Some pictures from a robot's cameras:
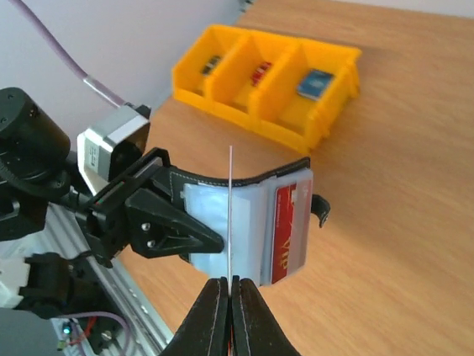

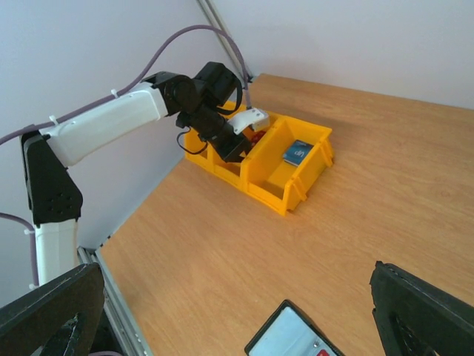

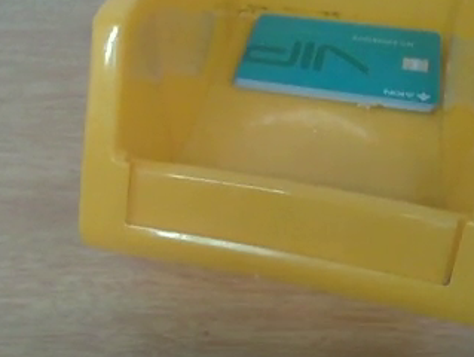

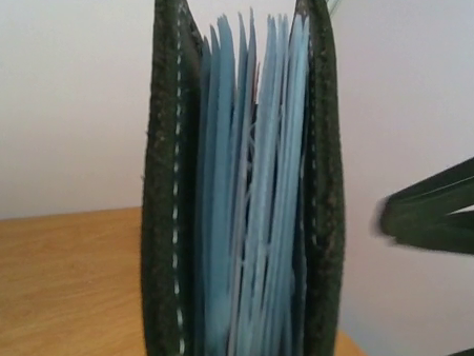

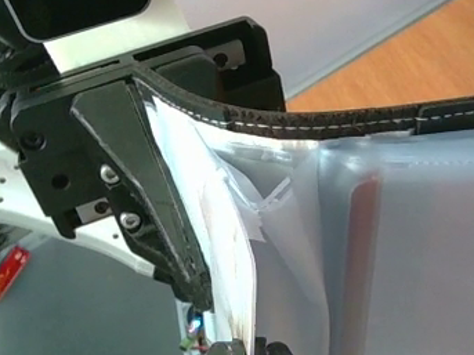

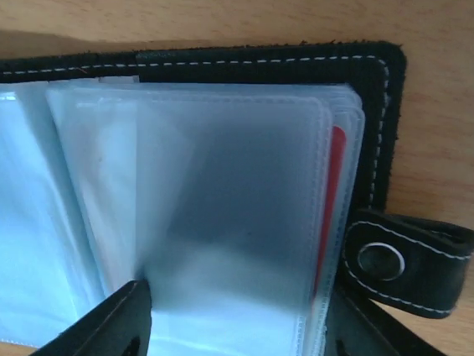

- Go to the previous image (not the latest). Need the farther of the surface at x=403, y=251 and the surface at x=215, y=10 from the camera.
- the surface at x=215, y=10
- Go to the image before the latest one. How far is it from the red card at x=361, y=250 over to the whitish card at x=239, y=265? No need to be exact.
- 1 inch
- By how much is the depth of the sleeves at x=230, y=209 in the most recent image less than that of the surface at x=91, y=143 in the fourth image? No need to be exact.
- 23 inches
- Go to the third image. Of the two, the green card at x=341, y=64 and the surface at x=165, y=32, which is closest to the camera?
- the surface at x=165, y=32
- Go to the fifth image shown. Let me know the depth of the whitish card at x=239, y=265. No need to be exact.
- 4 inches
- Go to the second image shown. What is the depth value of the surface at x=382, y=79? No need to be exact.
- 24 inches
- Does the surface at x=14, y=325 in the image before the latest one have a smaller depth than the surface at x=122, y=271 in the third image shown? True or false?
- false
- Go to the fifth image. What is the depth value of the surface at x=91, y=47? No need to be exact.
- 8 inches
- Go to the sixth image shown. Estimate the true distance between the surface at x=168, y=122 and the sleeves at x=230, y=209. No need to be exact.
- 1 inch
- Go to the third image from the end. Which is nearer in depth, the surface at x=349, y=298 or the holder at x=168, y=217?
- the holder at x=168, y=217
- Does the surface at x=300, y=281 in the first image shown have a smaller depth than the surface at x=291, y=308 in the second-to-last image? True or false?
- false
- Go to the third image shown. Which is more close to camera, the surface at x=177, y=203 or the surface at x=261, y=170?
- the surface at x=177, y=203
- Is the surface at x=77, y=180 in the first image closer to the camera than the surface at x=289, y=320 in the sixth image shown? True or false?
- false
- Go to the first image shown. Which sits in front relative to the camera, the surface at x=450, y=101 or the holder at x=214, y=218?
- the holder at x=214, y=218
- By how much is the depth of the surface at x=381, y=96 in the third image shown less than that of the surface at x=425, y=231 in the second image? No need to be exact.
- 7 inches
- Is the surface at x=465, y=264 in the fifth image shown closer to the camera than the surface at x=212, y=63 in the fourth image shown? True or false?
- false
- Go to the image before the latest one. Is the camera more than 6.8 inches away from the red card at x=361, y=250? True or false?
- false
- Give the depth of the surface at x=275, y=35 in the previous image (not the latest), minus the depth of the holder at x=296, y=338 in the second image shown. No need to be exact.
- 13 inches
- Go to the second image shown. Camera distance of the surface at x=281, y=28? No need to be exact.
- 27 inches
